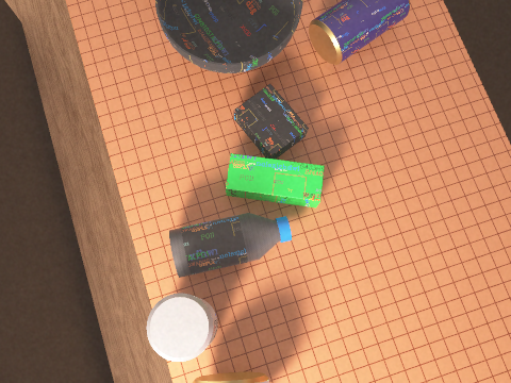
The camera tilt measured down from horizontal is 77 deg.
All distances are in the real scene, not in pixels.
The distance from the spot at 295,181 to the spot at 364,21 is 222 millimeters.
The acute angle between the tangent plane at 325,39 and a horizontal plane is 89 deg.
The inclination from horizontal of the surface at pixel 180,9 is 47 deg.
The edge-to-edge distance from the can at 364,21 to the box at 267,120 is 88 millimeters.
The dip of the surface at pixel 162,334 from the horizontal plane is 0 deg.
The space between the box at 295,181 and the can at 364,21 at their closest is 145 millimeters.
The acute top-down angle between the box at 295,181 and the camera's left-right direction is 8 deg.
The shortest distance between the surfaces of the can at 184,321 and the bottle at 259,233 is 23 millimeters.
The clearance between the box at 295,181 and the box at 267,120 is 6 millimeters.
